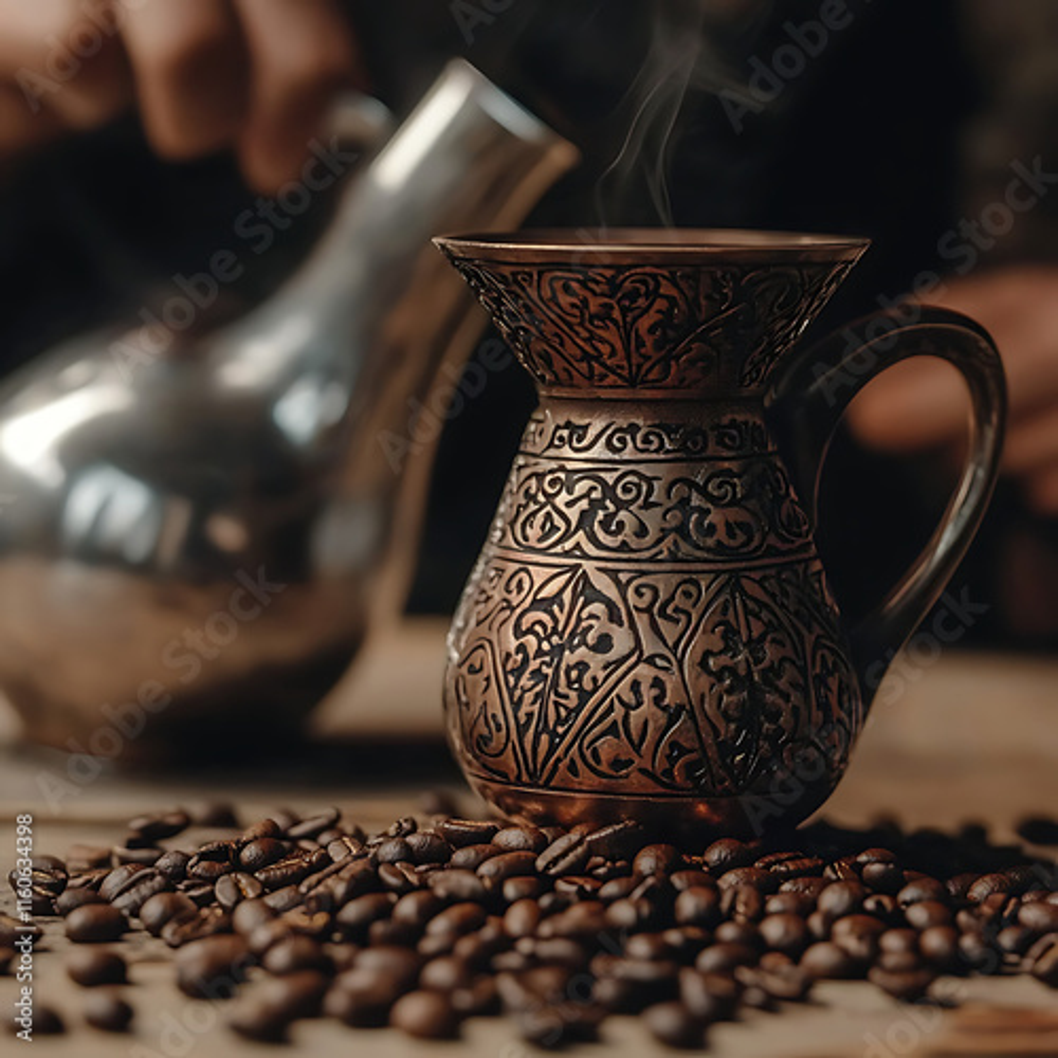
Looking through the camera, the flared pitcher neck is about 45.8 centimetres away.
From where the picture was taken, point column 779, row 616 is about 47.0 centimetres away.
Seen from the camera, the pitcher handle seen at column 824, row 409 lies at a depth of 49.3 centimetres.
